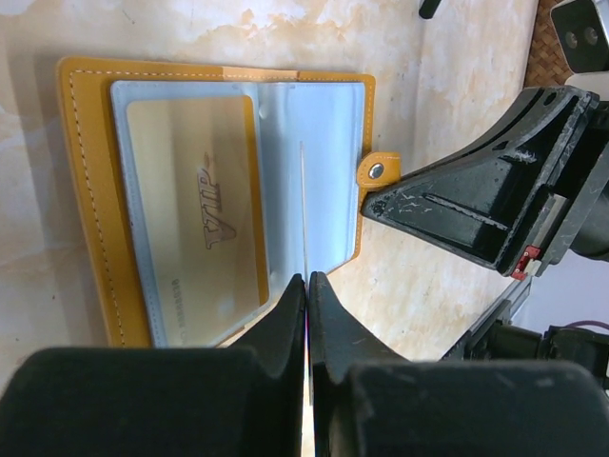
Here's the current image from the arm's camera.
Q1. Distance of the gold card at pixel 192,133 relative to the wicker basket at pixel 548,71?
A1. Around 51.2 centimetres

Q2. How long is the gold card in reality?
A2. Around 9.1 centimetres

